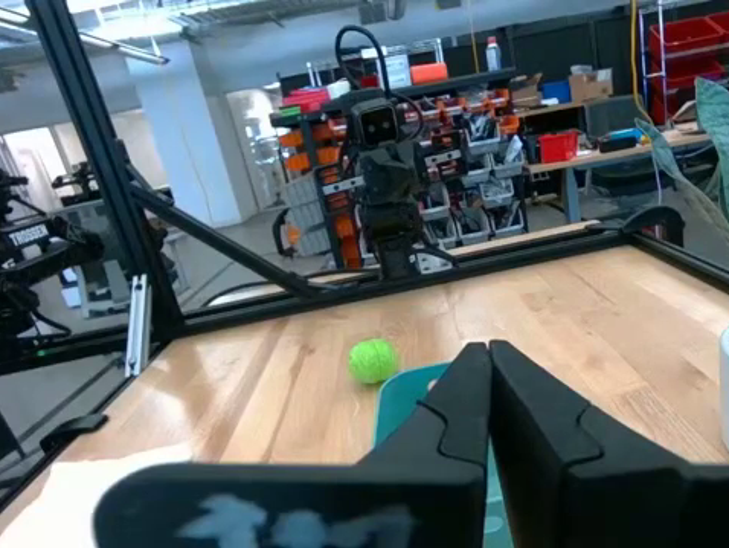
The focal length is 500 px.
- Find: distance between gripper tips and the round lime-green fruit. (Unit: centimetres)
- 40.1 centimetres
